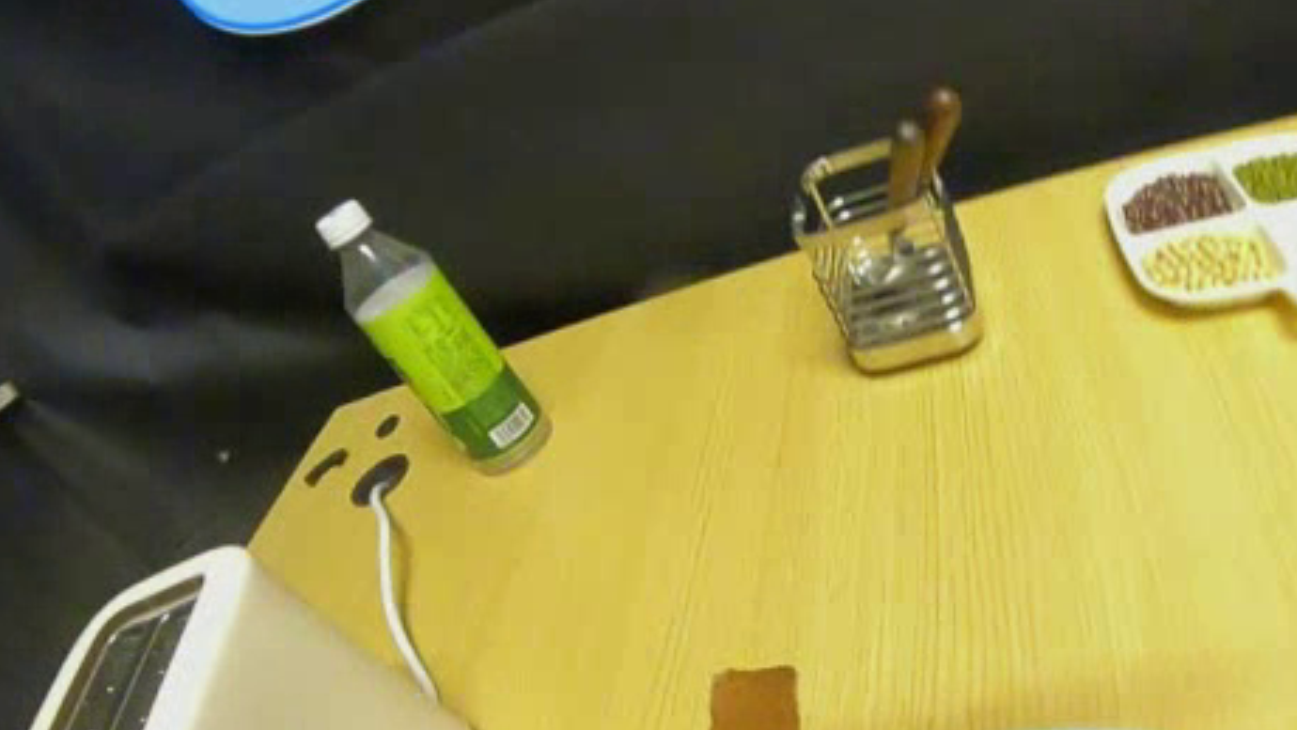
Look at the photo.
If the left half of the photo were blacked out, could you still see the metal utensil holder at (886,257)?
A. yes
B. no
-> A.
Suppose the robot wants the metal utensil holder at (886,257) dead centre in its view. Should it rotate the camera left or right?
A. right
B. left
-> A.
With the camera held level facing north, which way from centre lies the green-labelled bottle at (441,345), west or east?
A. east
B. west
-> B.
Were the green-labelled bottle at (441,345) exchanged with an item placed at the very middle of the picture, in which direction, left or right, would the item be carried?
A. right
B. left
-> B.
